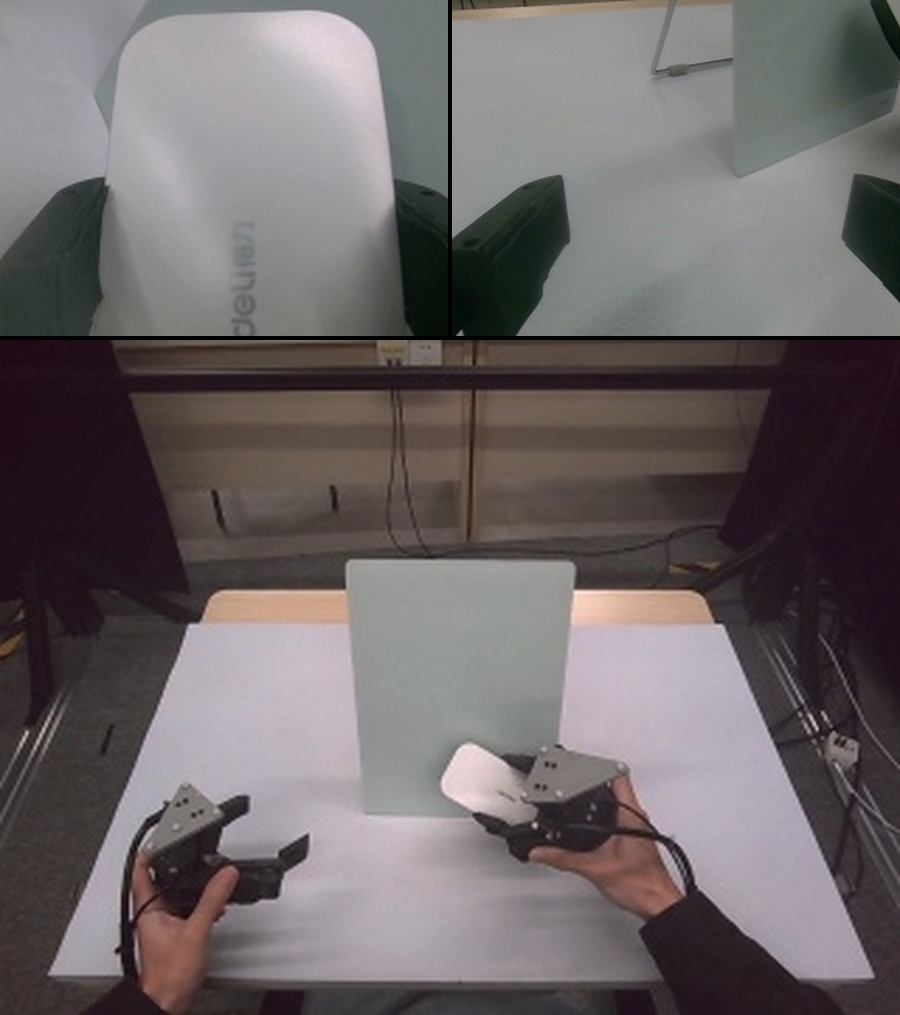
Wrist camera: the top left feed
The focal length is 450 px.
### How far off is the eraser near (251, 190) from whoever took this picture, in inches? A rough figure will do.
About 3in

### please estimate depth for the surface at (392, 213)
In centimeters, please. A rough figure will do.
About 8cm

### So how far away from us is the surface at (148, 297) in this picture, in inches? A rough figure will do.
About 3in

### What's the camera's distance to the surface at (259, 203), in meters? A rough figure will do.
About 0.08m

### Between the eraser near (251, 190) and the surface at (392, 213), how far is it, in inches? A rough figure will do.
About 1in

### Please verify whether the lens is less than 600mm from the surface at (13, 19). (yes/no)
Yes

